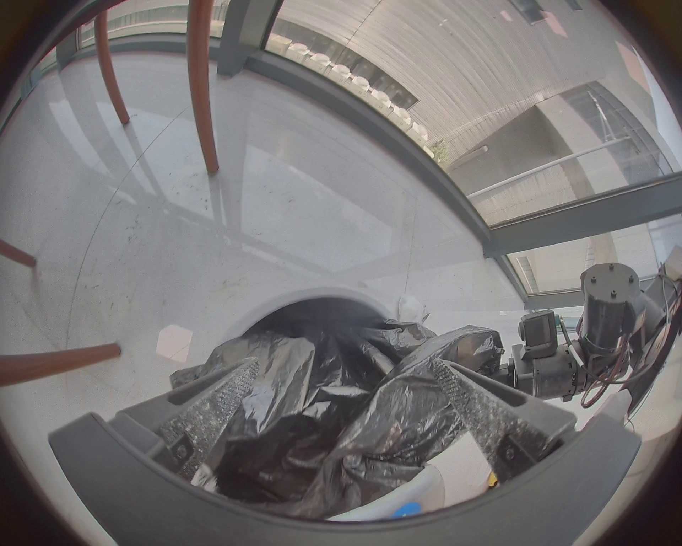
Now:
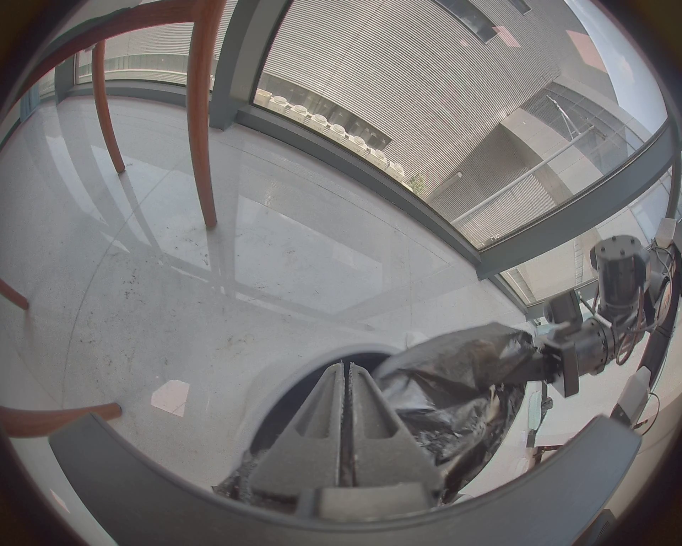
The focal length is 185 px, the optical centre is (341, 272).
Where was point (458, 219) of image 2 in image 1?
[475, 194]
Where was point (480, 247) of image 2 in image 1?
[491, 225]
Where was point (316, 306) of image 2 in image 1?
[312, 258]
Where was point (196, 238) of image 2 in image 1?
[198, 183]
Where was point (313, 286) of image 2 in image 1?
[311, 238]
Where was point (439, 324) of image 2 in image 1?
[436, 295]
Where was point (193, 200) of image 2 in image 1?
[198, 147]
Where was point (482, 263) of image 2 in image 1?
[490, 241]
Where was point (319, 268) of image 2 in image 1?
[320, 221]
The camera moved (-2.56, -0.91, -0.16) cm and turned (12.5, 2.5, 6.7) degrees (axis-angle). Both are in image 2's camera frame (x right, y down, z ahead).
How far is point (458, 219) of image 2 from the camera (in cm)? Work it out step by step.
In image 1: (475, 194)
Lens distortion: too large to triangulate
Estimated depth ≈ 81.2 cm
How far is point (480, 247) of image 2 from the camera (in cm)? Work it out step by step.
In image 1: (491, 225)
Lens distortion: too large to triangulate
Estimated depth ≈ 96.2 cm
